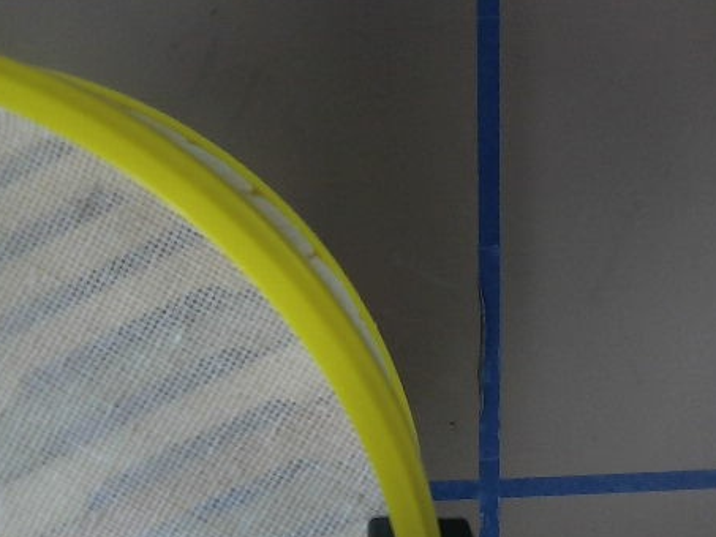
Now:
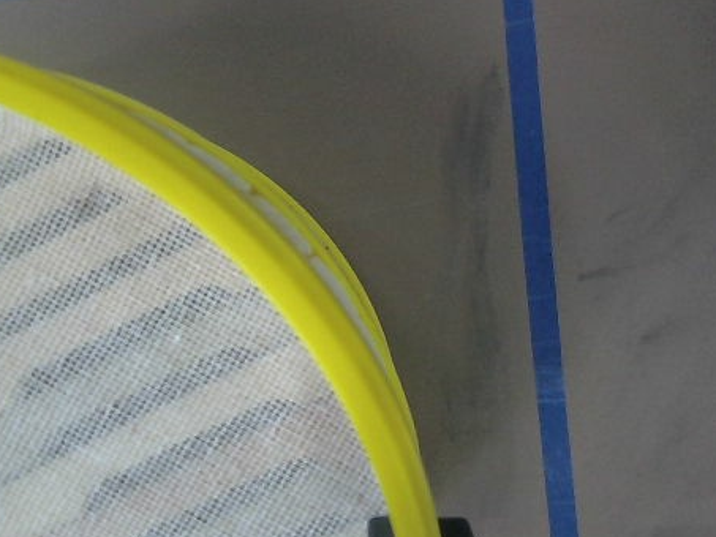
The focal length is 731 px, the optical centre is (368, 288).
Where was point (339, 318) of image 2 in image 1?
moved
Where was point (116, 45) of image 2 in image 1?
out of view
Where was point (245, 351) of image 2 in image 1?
moved
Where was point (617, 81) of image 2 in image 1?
hidden
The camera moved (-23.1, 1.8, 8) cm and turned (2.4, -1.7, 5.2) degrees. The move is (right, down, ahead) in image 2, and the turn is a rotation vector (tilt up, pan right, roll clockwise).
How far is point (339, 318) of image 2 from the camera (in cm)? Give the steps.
Match in image 1: it moved, so can't triangulate
Estimated depth ~ 12.3 cm
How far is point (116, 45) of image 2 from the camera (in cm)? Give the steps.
Match in image 1: out of view, so can't triangulate
Estimated depth ~ 24.0 cm
